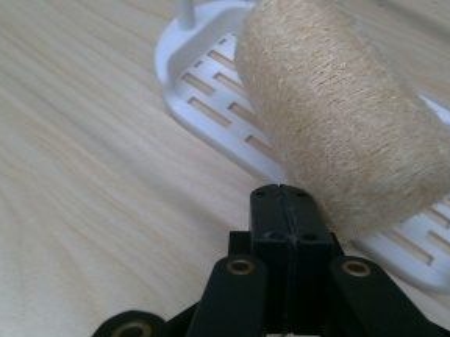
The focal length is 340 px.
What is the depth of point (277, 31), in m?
0.11
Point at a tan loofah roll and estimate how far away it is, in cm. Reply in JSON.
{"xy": [369, 150], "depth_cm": 9.6}
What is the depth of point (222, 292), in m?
0.06
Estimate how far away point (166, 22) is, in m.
0.17
